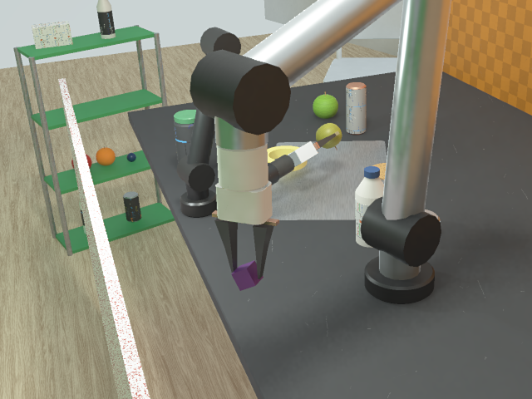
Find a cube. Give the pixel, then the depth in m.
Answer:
(246, 275), 1.070 m

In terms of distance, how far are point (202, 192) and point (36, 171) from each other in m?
2.513

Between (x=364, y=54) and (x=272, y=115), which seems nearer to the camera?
(x=272, y=115)

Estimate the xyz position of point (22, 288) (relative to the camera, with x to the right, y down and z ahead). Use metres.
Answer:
(-0.932, 0.340, 2.844)

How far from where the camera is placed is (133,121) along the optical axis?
7.218 feet

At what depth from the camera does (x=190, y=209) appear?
1601 mm

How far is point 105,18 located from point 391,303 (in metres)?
1.991

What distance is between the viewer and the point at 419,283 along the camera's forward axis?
126.5cm

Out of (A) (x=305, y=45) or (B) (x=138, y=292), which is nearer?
(A) (x=305, y=45)

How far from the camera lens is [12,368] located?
240.1cm

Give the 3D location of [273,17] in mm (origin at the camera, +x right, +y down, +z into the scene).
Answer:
(72, -1656, 6729)

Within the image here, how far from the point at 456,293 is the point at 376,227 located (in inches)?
7.49

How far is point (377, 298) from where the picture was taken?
129.1 cm

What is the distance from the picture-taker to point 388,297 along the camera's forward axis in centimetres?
127.1

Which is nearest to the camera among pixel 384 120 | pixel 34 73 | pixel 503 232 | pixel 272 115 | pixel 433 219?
pixel 272 115

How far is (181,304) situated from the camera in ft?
8.794

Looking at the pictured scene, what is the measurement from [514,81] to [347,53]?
141.80 inches

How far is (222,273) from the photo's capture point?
1.397 m
